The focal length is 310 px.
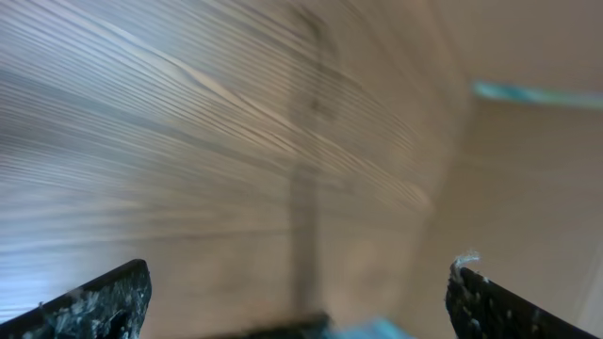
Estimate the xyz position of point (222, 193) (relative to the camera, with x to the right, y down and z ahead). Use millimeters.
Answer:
(-109, 32, 419)

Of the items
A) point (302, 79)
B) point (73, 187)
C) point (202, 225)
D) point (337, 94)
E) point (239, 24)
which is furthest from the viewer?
point (337, 94)

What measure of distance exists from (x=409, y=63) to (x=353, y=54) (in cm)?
19.6

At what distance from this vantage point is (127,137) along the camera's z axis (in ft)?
1.04

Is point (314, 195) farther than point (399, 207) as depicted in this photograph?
No

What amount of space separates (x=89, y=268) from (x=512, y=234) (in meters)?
0.99

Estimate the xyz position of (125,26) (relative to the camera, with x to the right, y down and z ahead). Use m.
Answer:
(-0.169, -0.137, 0.290)

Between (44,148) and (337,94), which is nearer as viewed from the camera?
(44,148)

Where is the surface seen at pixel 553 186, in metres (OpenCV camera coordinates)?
(0.690, 0.045, 0.833)

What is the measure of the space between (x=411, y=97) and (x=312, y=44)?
1.119 ft

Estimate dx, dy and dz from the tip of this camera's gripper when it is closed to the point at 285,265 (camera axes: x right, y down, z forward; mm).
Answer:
(-29, 137, 457)

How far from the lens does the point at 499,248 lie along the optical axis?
877mm

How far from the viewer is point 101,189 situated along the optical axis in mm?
313

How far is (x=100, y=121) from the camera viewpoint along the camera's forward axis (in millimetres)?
296

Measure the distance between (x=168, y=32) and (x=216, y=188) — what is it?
0.635 ft

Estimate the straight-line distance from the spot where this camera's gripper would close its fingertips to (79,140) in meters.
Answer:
0.29

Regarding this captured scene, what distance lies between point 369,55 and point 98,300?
571 millimetres

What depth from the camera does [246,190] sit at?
0.45m

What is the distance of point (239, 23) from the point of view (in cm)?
36.9

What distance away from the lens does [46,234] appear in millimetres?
290

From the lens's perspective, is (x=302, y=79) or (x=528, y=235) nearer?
(x=302, y=79)

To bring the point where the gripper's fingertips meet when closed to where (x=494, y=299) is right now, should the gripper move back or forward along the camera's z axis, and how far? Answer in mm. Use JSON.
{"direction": "back", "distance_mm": 22}

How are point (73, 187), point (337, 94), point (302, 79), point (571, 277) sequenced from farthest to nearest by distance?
point (571, 277) → point (337, 94) → point (302, 79) → point (73, 187)

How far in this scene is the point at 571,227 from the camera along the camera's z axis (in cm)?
79.5

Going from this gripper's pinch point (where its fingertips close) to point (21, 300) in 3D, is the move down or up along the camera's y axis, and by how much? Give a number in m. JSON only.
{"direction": "down", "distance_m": 0.091}

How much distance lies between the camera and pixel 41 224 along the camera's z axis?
28.5cm

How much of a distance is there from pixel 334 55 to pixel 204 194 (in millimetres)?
298
